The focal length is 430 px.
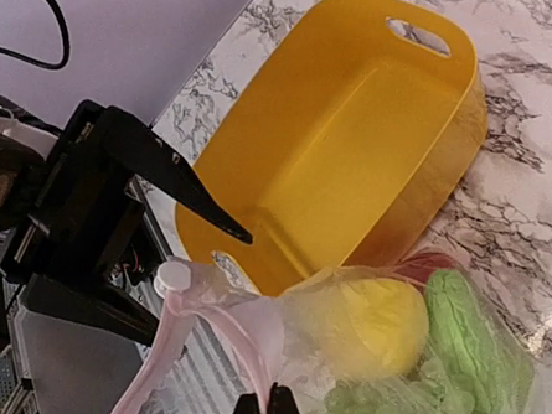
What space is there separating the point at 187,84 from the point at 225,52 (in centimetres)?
9.1

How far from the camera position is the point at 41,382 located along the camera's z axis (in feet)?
2.456

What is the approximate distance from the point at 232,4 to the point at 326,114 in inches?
15.16

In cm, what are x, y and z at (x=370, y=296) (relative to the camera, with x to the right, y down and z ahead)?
(6.0, 5.7, 26.6)

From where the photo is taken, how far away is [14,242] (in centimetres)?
18.4

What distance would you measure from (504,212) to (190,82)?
1.819ft

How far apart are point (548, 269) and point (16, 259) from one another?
0.386 m

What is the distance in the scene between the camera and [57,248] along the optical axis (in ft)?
0.648

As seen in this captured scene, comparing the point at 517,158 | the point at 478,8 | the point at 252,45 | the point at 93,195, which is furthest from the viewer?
the point at 252,45

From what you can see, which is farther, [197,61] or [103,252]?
[197,61]

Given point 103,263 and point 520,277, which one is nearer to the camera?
point 103,263

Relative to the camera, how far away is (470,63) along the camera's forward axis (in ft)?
1.068

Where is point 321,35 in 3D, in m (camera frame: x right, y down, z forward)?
(0.051, -0.183, 0.432)

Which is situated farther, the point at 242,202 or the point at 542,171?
the point at 242,202

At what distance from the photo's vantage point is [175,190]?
18.5 cm

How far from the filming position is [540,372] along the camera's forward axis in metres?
0.293

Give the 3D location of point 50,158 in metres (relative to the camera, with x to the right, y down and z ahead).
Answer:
(-0.111, -0.024, 0.189)

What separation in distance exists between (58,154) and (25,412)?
34.40 inches

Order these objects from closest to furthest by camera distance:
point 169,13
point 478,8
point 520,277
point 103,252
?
point 103,252 < point 520,277 < point 478,8 < point 169,13

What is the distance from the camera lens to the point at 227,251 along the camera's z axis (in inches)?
17.63

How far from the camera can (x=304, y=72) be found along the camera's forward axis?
0.453 meters

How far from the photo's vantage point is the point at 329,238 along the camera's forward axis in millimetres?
452

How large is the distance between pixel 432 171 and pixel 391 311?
0.390 feet
